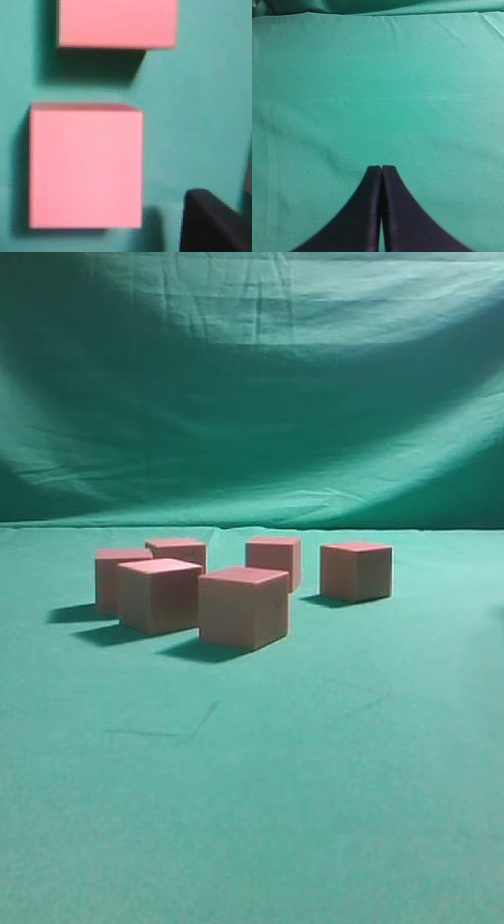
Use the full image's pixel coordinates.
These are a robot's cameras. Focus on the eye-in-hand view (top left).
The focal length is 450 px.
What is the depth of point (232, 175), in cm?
15.0
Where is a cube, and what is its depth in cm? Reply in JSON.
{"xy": [86, 166], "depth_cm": 11.8}
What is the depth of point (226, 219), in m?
0.095
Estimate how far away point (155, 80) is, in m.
0.147
